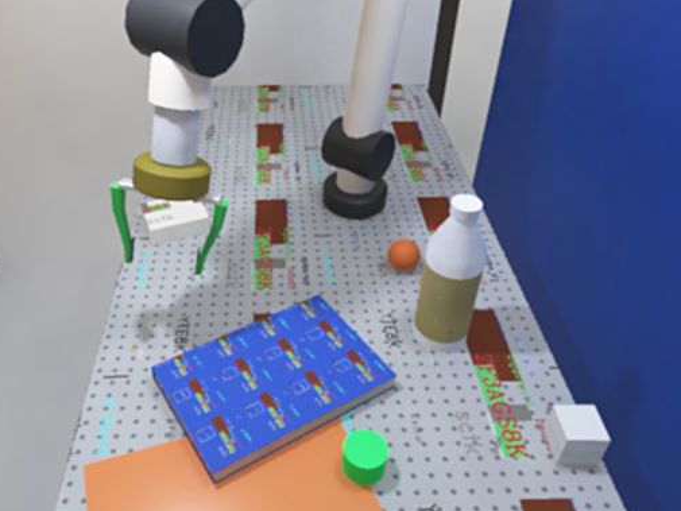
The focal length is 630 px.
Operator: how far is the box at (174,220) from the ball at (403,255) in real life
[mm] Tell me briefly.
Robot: About 320mm, straight-line.
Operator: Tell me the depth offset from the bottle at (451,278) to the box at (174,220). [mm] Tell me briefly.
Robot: 192mm, approximately.
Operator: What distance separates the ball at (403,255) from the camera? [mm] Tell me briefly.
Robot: Estimated at 828mm.
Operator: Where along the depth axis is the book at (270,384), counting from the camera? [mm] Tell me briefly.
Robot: Close to 670mm.
